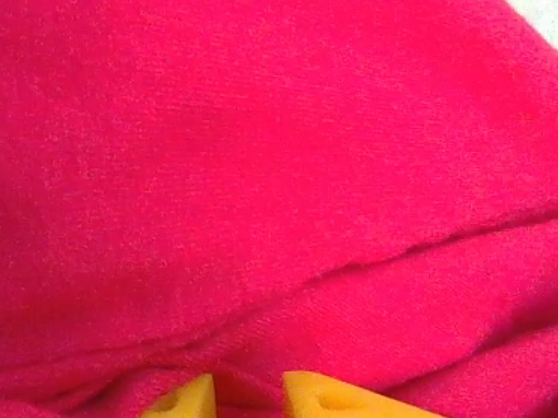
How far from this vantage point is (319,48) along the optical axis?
100 mm

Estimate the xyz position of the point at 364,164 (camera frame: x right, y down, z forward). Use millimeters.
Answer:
(15, -8, 108)

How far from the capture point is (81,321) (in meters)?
0.077

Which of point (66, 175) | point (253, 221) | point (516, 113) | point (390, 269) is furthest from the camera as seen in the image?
point (516, 113)

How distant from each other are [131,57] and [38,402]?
0.046 meters

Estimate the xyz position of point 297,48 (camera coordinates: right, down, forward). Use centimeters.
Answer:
(0.3, -2.7, 9.7)

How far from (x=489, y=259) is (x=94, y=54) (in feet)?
0.317

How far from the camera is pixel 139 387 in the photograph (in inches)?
3.15

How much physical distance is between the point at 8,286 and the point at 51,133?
0.019 metres

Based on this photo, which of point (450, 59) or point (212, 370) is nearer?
point (212, 370)

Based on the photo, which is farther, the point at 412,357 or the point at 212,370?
the point at 412,357

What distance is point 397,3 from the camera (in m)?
0.110

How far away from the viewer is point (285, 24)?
95 millimetres

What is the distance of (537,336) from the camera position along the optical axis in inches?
5.75

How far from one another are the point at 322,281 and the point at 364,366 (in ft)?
0.059

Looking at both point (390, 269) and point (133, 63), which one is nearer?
point (133, 63)

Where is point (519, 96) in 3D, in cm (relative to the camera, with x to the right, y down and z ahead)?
(5.5, -2.6, 13.7)

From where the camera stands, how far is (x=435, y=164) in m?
0.121

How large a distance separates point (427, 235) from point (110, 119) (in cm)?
7.1

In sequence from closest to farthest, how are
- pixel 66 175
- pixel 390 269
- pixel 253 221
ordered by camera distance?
pixel 66 175
pixel 253 221
pixel 390 269

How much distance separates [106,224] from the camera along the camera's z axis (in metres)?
0.076

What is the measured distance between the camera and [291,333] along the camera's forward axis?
0.098 metres
